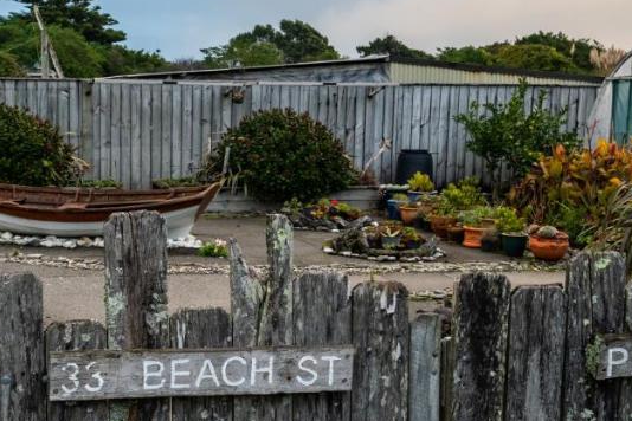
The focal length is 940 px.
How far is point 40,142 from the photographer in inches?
549

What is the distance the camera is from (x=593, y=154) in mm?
13702

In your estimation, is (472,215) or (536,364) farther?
(472,215)

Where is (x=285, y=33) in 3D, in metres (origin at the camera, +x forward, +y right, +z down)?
(61.47, -2.05, -11.43)

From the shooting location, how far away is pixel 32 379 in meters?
2.61

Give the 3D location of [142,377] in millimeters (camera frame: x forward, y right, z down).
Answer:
(2635, -494, 478)

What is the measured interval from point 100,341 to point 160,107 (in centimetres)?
1400

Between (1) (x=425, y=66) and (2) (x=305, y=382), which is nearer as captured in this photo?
(2) (x=305, y=382)

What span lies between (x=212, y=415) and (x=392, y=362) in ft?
1.88

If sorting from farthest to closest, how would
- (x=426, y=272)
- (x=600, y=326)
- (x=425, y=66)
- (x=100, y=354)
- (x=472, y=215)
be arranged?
(x=425, y=66) > (x=472, y=215) > (x=426, y=272) > (x=600, y=326) > (x=100, y=354)

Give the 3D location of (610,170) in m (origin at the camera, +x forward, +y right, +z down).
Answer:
(13.17, 3.81, -0.51)

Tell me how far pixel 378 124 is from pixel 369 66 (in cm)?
743

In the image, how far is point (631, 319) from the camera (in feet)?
10.2

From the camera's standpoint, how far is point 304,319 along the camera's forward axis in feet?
9.20

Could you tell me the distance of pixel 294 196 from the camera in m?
15.5

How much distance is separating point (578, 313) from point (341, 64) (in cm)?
2195

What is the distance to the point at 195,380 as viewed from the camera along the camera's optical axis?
106 inches

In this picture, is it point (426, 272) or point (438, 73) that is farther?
point (438, 73)

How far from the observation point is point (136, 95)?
16197 millimetres

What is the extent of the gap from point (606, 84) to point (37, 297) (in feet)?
51.7

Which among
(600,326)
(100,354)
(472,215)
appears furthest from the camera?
(472,215)

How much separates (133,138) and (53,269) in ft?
22.6

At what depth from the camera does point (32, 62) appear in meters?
37.4
